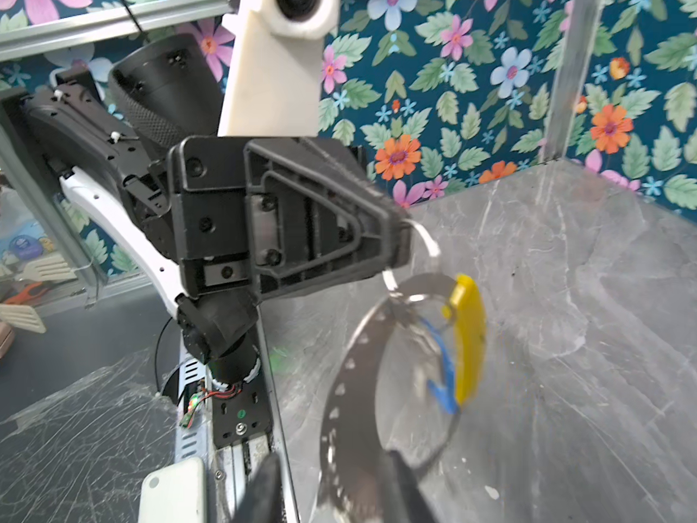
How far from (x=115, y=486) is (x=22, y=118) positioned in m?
0.381

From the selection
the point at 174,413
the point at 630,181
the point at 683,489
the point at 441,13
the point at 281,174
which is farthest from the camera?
the point at 630,181

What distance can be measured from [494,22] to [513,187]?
0.966ft

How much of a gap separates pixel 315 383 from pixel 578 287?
39.9 cm

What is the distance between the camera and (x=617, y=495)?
35.8cm

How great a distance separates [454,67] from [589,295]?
1.496 ft

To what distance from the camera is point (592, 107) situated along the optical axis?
2.549 ft

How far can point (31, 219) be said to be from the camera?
2.080ft

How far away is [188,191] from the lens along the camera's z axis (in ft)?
0.468

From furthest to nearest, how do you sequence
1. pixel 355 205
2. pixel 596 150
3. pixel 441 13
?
1. pixel 596 150
2. pixel 441 13
3. pixel 355 205

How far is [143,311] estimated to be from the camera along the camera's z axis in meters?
0.612

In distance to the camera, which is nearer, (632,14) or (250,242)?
(250,242)

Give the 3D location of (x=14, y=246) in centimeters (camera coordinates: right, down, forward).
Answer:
(-61.5, -2.7, 64.2)

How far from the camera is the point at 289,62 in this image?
163 mm

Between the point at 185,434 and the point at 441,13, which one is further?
the point at 441,13

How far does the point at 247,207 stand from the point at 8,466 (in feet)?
1.757

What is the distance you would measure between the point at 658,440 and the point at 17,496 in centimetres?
70.3

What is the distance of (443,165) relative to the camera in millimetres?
831

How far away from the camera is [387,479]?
0.273ft

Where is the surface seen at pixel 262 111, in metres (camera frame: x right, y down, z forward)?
(-0.041, -0.066, 0.170)

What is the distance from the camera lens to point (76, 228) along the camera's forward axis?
2.044ft

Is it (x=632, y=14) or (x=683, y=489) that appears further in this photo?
(x=632, y=14)

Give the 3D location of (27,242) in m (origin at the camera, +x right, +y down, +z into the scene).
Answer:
(-0.593, -0.033, 0.646)
